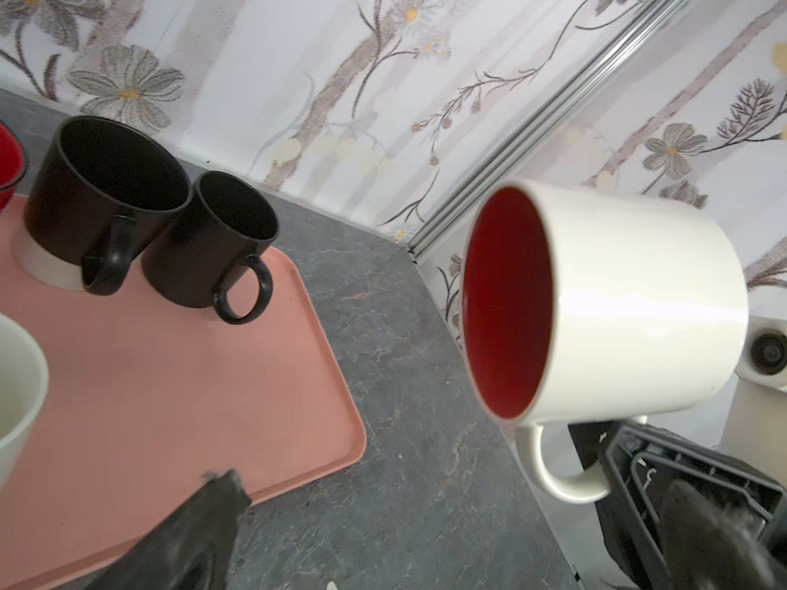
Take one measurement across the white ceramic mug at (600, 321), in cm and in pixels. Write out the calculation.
True size ≈ 11.1 cm
Edges: (576, 502), (618, 197)
Size in pixels = √((618 - 576)² + (502 - 197)²) = 308 px
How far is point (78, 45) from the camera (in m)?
0.44
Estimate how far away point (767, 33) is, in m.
0.72
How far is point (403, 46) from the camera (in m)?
0.64
